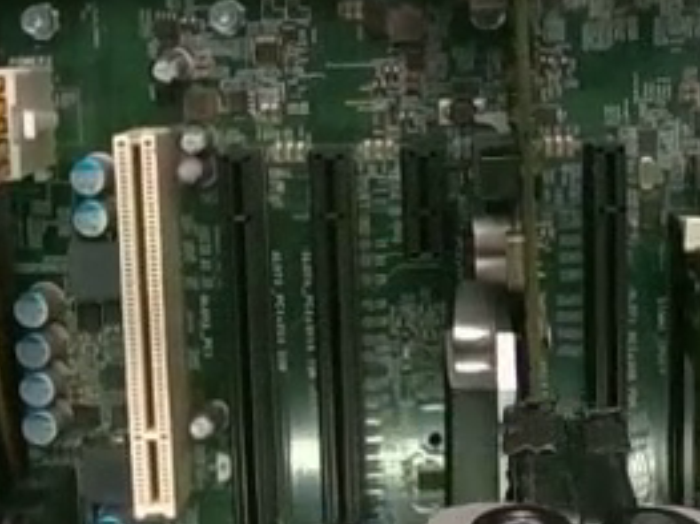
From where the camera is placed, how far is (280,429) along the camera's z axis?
0.254 meters

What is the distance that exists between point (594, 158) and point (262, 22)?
3.16 inches

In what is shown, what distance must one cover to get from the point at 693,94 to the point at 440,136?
0.058 m

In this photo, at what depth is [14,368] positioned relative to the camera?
0.832ft

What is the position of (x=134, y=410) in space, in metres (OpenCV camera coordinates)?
(-0.046, 0.032, 0.243)

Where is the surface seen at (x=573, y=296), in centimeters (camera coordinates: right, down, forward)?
(5.2, 0.8, 24.0)

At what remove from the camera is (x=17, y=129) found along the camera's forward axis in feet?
0.737

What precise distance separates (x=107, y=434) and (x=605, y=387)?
115 mm

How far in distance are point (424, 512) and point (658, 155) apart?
3.92 inches

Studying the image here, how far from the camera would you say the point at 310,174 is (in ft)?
0.768

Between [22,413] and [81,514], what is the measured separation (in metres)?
0.027

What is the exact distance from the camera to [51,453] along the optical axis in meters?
0.261

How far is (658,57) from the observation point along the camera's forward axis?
22.6cm

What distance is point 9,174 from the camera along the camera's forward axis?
0.738ft

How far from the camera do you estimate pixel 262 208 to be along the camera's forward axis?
24.0 cm

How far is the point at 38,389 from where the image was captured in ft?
0.823

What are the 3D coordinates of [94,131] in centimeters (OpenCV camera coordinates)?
(-5.7, -3.0, 24.5)
